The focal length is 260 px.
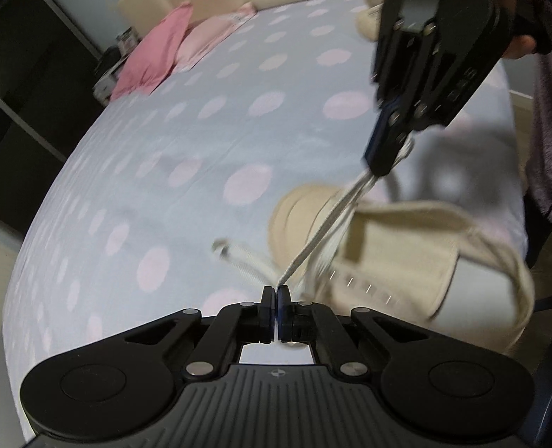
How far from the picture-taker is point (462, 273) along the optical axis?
186mm

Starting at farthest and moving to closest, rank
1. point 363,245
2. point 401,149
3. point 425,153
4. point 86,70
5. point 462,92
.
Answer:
point 86,70, point 425,153, point 363,245, point 401,149, point 462,92

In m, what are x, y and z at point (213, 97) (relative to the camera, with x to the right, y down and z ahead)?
(-0.147, -0.295, 0.551)

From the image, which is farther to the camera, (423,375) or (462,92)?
(462,92)

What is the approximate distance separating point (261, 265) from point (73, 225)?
2.125 ft

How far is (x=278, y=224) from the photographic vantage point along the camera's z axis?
236 mm

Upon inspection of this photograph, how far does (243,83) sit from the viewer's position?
52.6 centimetres

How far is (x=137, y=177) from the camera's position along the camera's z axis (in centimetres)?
51.7

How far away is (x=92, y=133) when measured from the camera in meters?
1.070

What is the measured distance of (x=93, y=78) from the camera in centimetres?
162.8

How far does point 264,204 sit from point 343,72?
29.5 cm

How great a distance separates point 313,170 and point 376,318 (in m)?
0.251

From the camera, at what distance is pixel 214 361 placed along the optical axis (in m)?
0.062

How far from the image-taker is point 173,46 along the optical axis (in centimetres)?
83.5

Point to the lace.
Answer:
(322, 227)

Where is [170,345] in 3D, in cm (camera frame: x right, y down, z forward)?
(-3.1, 3.6, 6.8)

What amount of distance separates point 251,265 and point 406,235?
17.1 centimetres

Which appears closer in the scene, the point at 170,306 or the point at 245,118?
the point at 170,306
